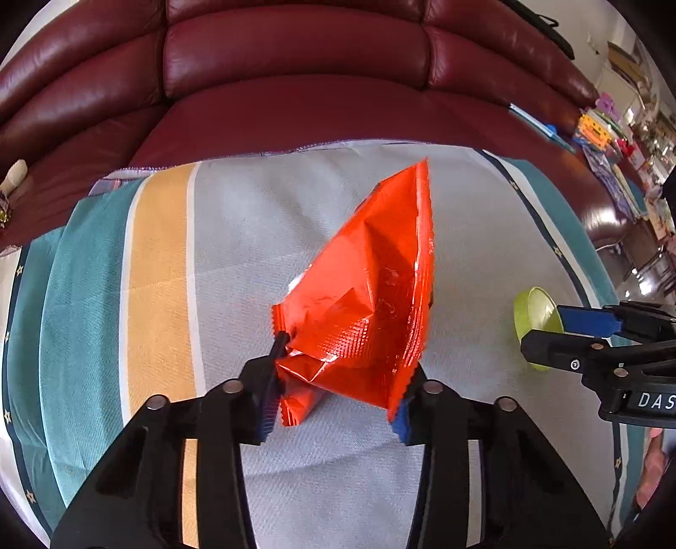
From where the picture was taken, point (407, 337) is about 7.9cm away.
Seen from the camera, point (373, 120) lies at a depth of 37.8cm.
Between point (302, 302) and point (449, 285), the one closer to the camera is point (302, 302).
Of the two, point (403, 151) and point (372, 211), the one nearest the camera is point (372, 211).
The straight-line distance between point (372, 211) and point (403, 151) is 18.7cm.
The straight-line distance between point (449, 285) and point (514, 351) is 6.7cm.
